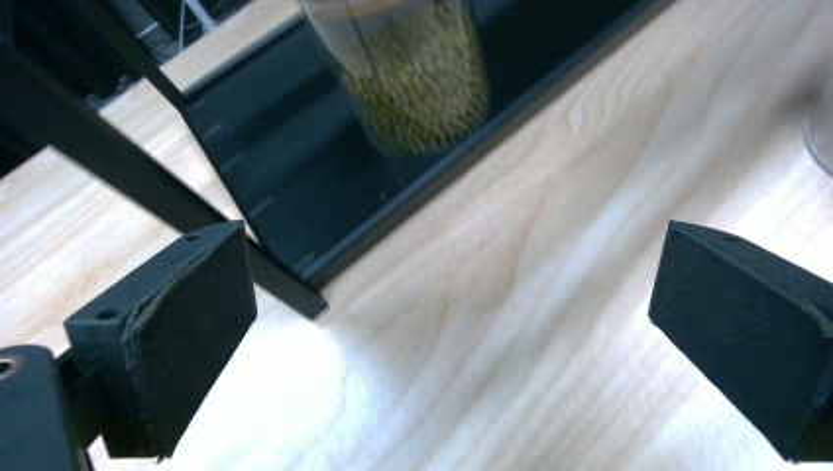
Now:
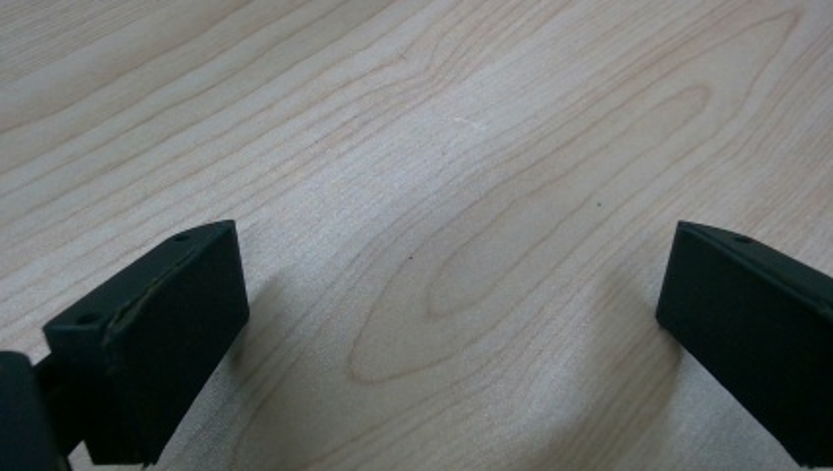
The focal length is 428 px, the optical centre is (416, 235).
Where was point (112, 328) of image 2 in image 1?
on the gripper
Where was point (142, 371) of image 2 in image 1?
on the gripper
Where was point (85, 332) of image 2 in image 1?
on the gripper
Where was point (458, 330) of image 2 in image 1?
out of view
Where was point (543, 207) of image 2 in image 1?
out of view
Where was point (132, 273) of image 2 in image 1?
on the gripper
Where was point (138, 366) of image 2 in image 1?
on the gripper
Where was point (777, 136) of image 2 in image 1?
out of view
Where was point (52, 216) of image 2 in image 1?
out of view
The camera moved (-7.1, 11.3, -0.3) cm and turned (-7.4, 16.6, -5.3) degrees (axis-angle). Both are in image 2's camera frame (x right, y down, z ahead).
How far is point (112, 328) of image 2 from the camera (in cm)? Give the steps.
In image 1: it moves with the camera, so can't triangulate
Estimated depth ≈ 5.8 cm
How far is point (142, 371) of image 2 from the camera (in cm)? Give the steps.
In image 1: it moves with the camera, so can't triangulate
Estimated depth ≈ 6.2 cm
